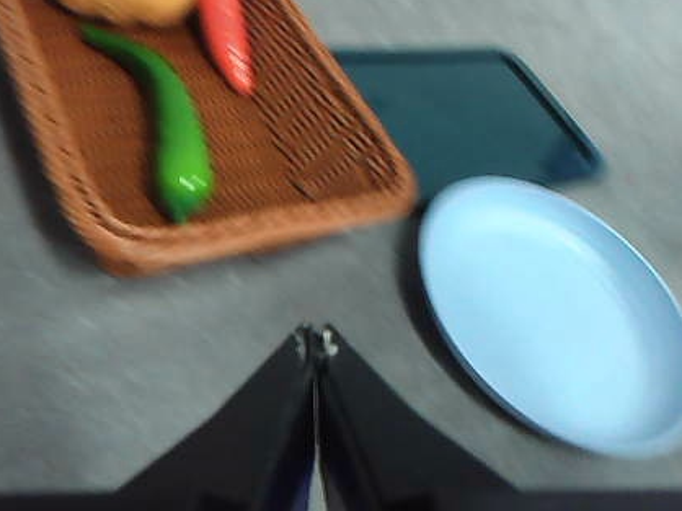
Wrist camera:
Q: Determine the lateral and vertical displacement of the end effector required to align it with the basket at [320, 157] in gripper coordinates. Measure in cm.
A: right 0.3, down 6.2
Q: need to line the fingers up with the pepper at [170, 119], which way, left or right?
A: left
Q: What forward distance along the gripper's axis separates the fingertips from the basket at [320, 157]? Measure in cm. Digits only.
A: 31.7
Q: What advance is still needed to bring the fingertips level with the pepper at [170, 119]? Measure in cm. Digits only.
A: 28.3
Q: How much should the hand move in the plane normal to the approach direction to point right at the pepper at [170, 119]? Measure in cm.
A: left 8.0, down 3.0
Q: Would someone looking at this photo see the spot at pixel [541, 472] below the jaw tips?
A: Yes
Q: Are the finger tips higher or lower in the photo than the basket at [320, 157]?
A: Lower
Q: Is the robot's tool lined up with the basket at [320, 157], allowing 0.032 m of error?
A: No
